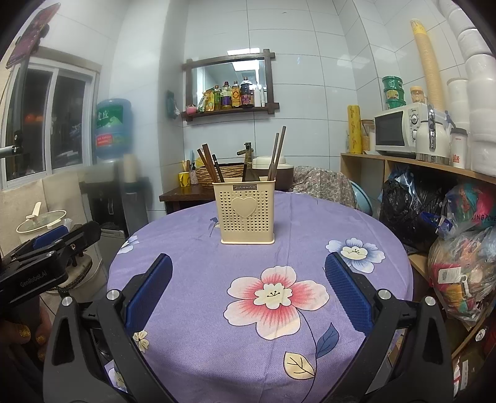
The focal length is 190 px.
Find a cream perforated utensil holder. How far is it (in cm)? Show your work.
Pixel: (245, 205)
Opposite edges: (217, 210), (273, 210)
Size in pixels = 273 - 217 = 56 px
Physical size ≈ 12.9 cm
Distance from the camera = focal length * physical size / size in pixels = 190 * 12.9 / 56 = 43.8 cm
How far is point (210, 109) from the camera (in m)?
1.29
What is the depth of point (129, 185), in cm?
93.7
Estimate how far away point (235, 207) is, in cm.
43.0
